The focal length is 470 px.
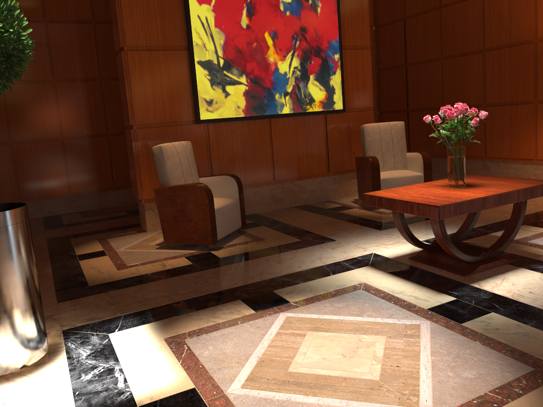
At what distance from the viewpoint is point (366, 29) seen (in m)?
6.16

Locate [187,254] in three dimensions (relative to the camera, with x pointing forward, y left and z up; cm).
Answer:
(412, 74, -61)

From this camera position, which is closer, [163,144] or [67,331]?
[67,331]

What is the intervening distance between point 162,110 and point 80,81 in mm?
2347

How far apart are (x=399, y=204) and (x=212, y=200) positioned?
1778 mm

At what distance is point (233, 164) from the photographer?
17.9 ft

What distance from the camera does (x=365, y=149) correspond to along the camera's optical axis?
19.0 feet

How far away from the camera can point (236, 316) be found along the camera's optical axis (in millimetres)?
2733

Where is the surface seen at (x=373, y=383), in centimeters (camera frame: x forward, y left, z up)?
(196, -42, -83)

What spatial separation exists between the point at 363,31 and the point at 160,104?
113 inches

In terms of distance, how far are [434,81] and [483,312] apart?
19.7 ft

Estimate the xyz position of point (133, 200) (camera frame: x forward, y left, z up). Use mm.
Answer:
(7180, 2111, -235)

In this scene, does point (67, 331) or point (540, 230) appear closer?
point (67, 331)

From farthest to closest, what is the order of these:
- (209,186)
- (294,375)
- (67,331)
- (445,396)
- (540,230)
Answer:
1. (209,186)
2. (540,230)
3. (67,331)
4. (294,375)
5. (445,396)

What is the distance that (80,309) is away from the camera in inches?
120

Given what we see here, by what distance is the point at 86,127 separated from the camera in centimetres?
674

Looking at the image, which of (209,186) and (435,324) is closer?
(435,324)

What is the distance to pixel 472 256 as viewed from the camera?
124 inches

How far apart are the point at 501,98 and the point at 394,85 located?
224 cm

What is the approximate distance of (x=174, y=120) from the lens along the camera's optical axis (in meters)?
5.11

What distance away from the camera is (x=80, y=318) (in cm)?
288

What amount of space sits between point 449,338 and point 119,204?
577 centimetres

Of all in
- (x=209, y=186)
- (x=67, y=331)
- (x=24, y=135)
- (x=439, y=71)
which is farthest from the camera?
(x=439, y=71)
